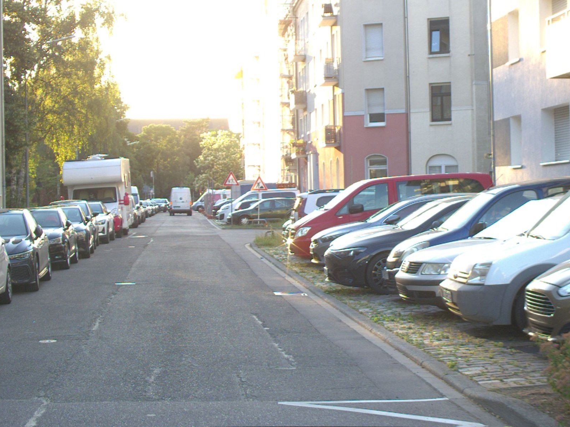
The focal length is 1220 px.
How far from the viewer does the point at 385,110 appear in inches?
2590

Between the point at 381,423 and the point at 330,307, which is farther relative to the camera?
the point at 330,307

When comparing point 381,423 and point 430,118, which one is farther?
point 430,118

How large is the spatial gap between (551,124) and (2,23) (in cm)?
2204

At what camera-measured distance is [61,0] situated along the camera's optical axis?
59.0 metres

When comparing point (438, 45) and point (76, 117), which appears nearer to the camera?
point (76, 117)

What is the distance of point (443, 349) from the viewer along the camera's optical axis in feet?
40.9

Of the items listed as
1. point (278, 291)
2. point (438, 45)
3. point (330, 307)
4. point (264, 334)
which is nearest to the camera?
point (264, 334)

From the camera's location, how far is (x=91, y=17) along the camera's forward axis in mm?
61544

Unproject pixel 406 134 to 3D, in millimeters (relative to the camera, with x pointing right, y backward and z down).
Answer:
(6481, -64941, -4181)

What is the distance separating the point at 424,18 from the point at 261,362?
54.3 m

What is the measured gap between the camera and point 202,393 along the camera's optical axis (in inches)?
397

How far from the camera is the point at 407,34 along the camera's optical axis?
64780 millimetres

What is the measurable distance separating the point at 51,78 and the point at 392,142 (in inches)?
718

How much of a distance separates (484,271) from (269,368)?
2.64 metres

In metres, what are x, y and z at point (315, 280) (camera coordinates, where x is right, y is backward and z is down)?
(0.58, -22.97, 1.26)

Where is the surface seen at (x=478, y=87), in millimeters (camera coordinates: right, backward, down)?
(10081, -63230, -6521)

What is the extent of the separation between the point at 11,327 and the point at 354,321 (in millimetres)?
4399

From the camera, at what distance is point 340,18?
67.1m

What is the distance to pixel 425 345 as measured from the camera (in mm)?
12836

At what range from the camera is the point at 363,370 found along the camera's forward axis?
11.5 m

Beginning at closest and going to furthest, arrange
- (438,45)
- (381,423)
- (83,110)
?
1. (381,423)
2. (83,110)
3. (438,45)

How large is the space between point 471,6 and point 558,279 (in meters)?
54.1
